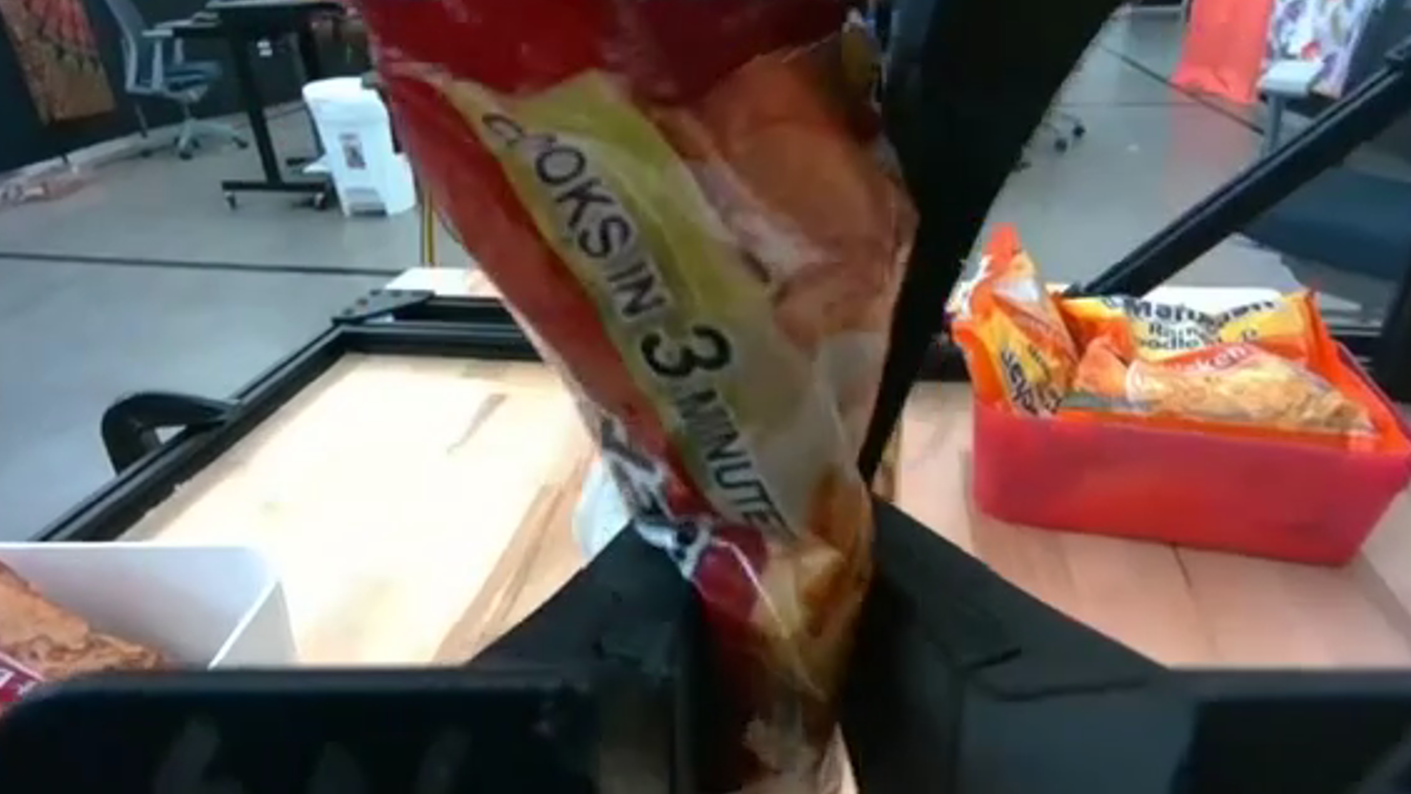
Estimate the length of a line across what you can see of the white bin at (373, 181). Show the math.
Real size ≈ 65.0 cm
Edges: (339, 79), (384, 214)
Size in the image = sqrt((384 - 339)^2 + (214 - 79)^2) = 142 px
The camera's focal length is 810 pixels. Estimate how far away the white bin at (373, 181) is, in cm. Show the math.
Distance from the camera = focal length * real size / size in the image = 810 * 65.0 / 142 = 370.8 cm
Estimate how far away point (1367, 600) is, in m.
0.351
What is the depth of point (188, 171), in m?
5.008
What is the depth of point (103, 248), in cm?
374.0
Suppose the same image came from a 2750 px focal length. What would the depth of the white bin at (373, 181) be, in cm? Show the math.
Distance from the camera = focal length * real size / size in the image = 2750 * 65.0 / 142 = 1258.8 cm
